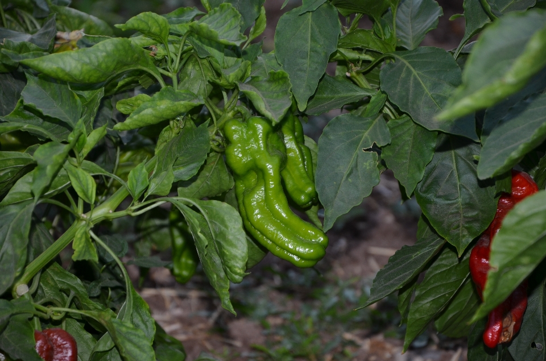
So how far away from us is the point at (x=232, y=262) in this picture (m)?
About 0.565 m.
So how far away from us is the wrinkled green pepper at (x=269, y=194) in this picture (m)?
About 0.607 m.
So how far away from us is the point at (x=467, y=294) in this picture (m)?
About 0.694 m.
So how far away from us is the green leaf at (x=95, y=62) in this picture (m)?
About 0.541 m.
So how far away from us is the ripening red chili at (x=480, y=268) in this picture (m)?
About 0.620 m.
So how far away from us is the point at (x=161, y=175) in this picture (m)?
About 0.578 m.
